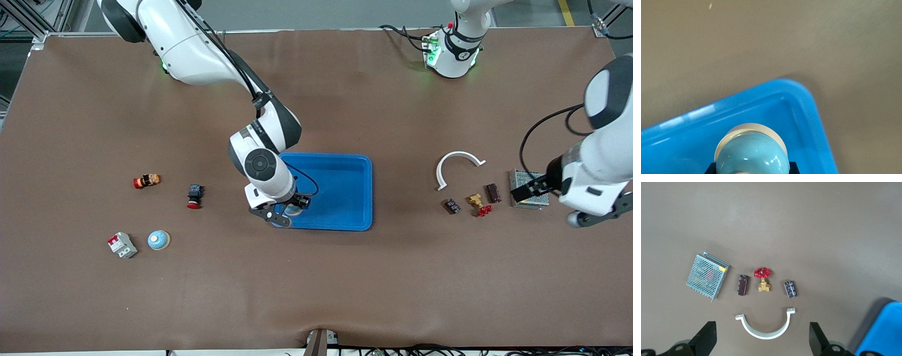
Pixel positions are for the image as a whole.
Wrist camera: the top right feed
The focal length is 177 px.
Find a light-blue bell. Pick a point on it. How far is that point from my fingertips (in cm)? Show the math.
Where the fingertips would meet: pixel (753, 169), depth ≈ 16.4 cm
Light-blue bell: pixel (753, 171), depth ≈ 11.9 cm
Ahead = object depth - fingertip depth = 11.9 - 16.4 = -4.5 cm
Right of the fingertips ≈ 0.3 cm
Down from the fingertips ≈ -1.5 cm
Total distance = sqrt(ahead^2 + right^2 + down^2) = sqrt((-4.5)^2 + 0.3^2 + (-1.5)^2) = 4.8 cm
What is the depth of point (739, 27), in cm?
19.8
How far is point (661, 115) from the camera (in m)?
0.227
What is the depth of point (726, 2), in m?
0.194
